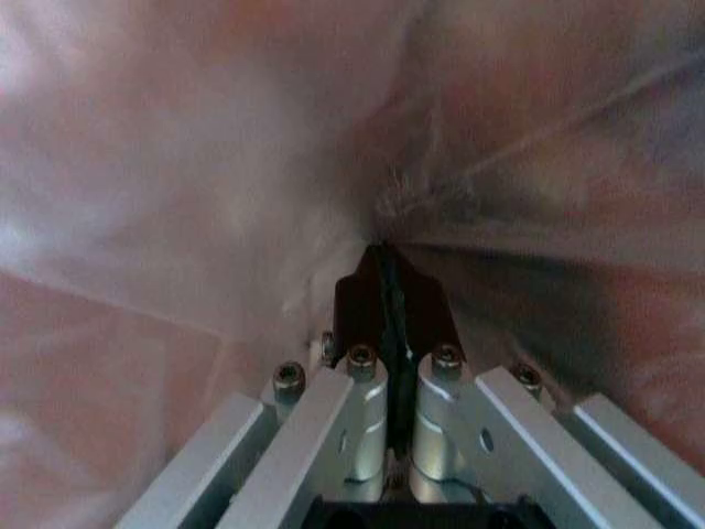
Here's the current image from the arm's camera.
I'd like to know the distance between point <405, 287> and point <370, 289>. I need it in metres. Around 0.012 metres.
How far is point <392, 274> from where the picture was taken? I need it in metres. Maybe 0.124 metres.
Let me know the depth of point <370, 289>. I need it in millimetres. Approximately 117 millimetres.
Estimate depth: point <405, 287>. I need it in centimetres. 11.8 centimetres, roughly.
